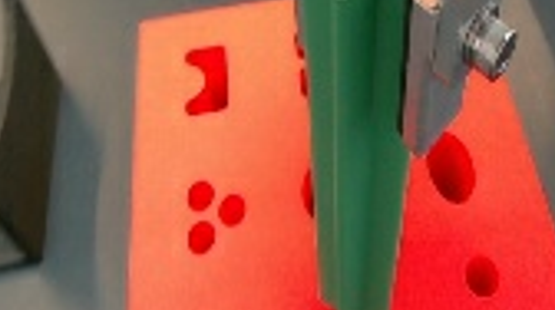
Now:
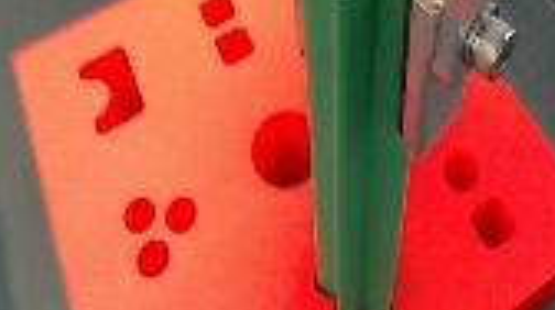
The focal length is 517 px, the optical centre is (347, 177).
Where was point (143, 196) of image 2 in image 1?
[207, 181]
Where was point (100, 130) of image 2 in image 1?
[190, 112]
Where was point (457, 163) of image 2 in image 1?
[478, 268]
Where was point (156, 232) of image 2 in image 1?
[209, 216]
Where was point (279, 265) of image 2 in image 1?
[299, 289]
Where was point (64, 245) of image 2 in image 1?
[137, 196]
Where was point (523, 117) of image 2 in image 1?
out of view
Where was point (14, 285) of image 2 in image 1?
[99, 207]
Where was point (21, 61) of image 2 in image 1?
[146, 30]
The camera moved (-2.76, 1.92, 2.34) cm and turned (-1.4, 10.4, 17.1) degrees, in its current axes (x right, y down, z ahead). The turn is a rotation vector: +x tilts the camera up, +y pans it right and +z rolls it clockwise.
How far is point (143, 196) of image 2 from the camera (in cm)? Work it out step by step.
Match in image 1: (207, 181)
Lens distortion: small
Without the rotation = (207, 181) rotated by (1.4, -10.4, -17.1) degrees = (108, 227)
Parallax in x = 108 - 143 = -35 px
Pixels from centre = 108 - 347 = -239 px
Depth = (focal length * move right - pixels from centre * move ahead) / parallax = (517 * (-2.76) - (-239) * 2.34) / (-35) = (-1426.92 - (-559.26)) / (-35) = -867.66 / (-35) = 24.8 cm
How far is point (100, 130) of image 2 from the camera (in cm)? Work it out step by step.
Match in image 1: (190, 112)
Lens distortion: small, but non-square pixels can throw off triangulation
Estimated depth: about 27.3 cm
